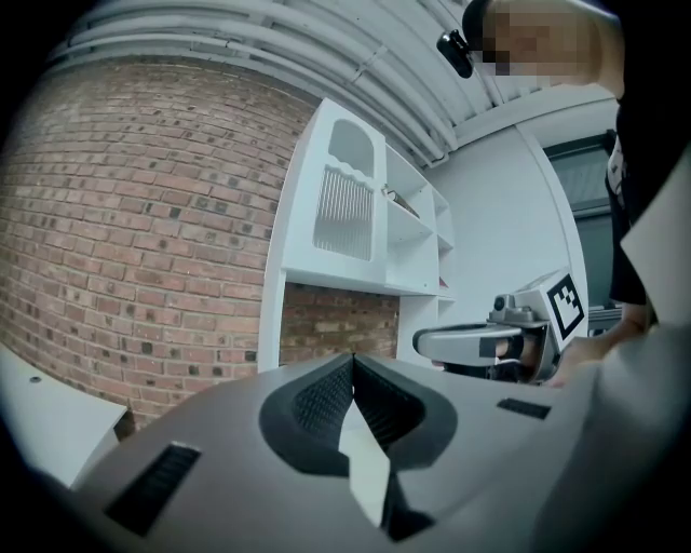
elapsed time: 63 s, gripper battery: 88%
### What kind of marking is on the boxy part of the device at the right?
It has a black and white square marker, like a simple blocky code.

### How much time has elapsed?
63 seconds have elapsed.

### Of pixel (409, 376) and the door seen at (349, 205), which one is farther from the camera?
The door seen at (349, 205)

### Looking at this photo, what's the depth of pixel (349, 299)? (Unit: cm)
Approx. 79.2 centimeters

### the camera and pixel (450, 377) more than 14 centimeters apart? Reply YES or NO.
NO

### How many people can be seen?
One person can be seen.

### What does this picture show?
It is a wide-angle view past a gripper's dark jaws into a room with a brick wall, a white cabinet with shelves, and a person on the right beside another gripper-like device.

